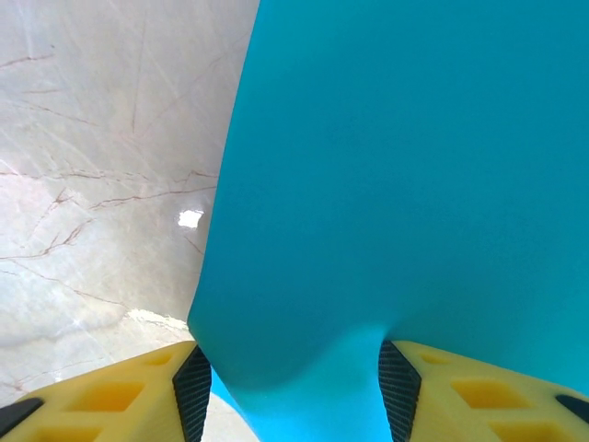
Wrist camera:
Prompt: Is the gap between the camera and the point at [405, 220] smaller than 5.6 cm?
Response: No.

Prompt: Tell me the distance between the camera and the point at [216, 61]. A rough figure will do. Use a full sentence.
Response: The distance from the camera to the point at [216, 61] is 7 cm.

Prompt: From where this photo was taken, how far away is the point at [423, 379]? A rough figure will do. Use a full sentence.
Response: From the viewpoint of this photo, the point at [423, 379] is 7 cm away.

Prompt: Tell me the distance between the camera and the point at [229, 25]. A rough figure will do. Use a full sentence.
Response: The point at [229, 25] has a depth from the camera of 7 cm.

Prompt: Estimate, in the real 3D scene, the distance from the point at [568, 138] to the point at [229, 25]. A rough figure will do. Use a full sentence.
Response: The estimated distance from the point at [229, 25] to the point at [568, 138] is 6 cm.

